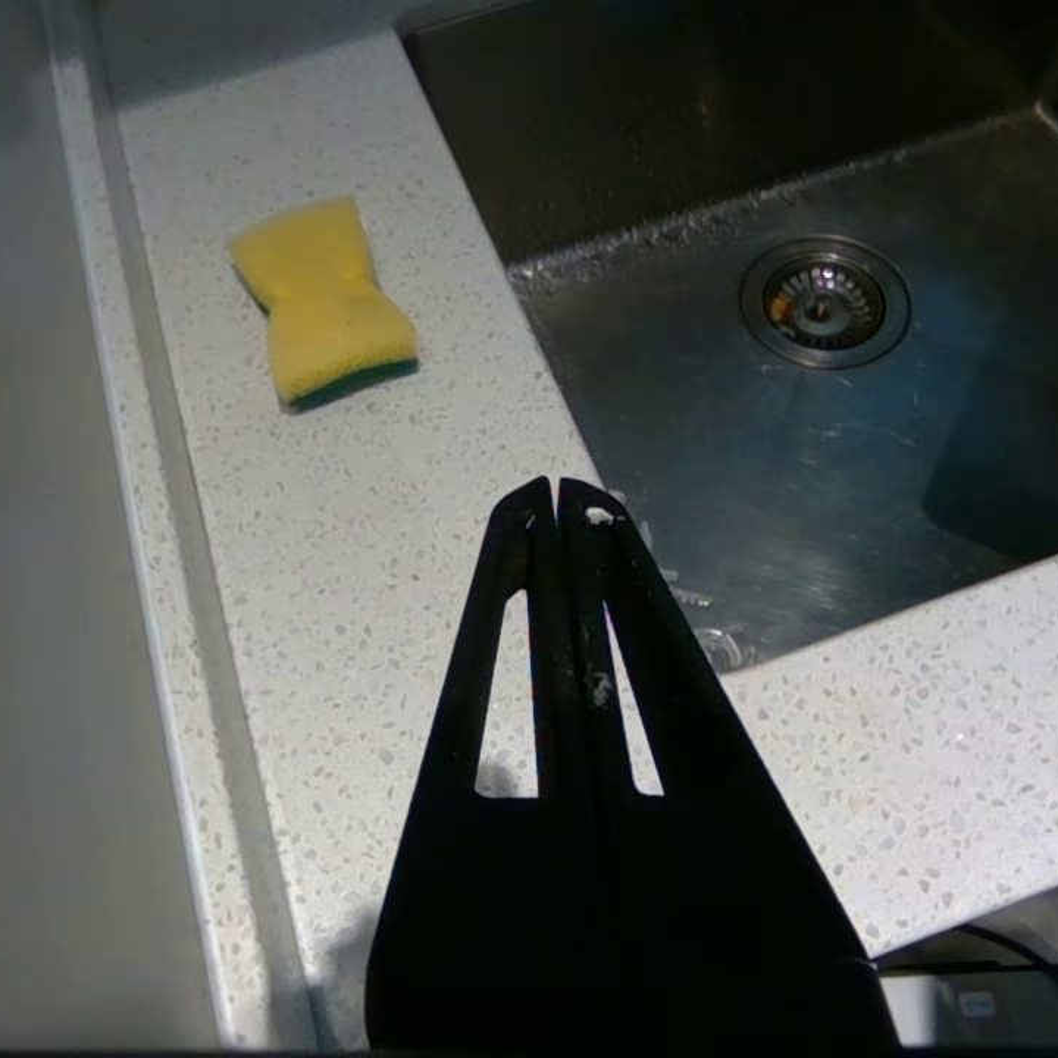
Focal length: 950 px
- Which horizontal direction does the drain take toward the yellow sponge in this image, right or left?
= left
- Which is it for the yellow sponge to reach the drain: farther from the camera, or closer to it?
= farther
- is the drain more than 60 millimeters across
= Yes
